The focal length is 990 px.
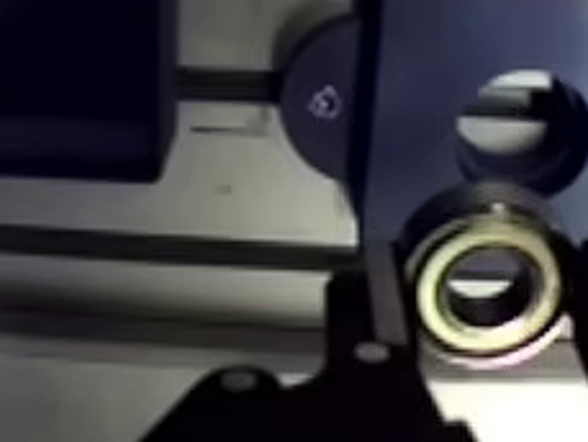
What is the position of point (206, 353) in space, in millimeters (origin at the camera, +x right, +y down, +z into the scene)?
(-25, 39, 286)

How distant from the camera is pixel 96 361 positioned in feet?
0.935

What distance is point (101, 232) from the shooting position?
28.1cm

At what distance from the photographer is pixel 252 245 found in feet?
0.929

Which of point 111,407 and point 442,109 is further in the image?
point 111,407

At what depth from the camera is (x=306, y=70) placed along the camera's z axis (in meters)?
0.242

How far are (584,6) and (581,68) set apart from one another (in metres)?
0.015

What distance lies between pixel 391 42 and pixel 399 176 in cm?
3.4

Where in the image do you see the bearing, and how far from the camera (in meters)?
[448, 263], 0.175 meters

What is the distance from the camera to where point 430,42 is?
0.222 meters

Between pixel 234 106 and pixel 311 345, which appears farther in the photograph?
pixel 311 345

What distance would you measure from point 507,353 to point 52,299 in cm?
15.6

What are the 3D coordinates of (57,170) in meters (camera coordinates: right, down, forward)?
(-0.057, -0.012, 0.234)

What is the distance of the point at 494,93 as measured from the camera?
258 mm

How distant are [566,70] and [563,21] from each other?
0.040 feet

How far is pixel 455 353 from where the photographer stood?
181 mm

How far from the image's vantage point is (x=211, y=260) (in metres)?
0.282

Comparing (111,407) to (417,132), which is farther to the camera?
(111,407)
